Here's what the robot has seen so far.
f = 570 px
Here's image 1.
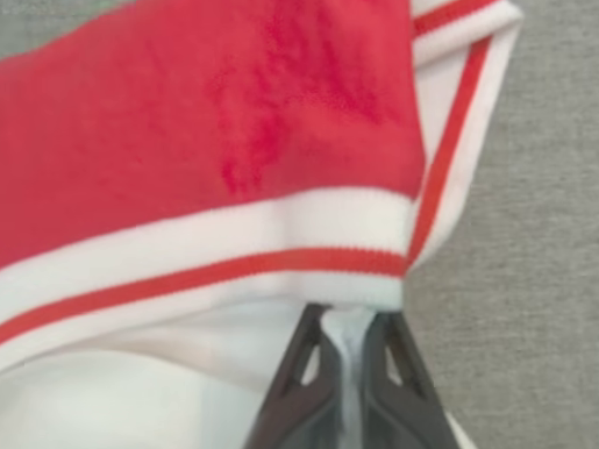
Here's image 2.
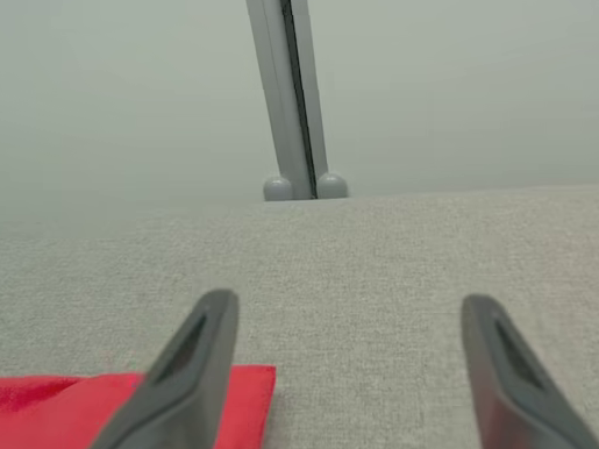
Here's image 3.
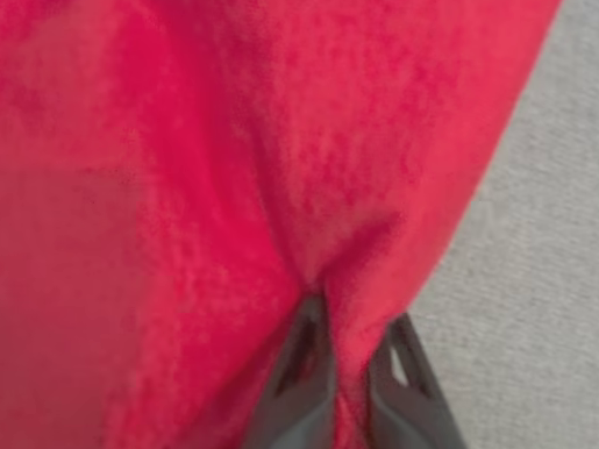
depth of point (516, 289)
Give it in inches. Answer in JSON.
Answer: {"result_in": 7.0}
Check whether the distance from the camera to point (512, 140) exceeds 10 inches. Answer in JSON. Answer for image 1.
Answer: {"result": false}
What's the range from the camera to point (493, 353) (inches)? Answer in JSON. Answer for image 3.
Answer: {"result_in": 6.8}
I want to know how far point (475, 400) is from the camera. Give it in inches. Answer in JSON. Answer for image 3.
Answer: {"result_in": 6.7}
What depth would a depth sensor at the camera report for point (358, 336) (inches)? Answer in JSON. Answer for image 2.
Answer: {"result_in": 11.5}
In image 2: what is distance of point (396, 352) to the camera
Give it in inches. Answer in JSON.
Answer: {"result_in": 10.9}
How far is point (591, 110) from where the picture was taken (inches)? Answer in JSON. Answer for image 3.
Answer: {"result_in": 7.7}
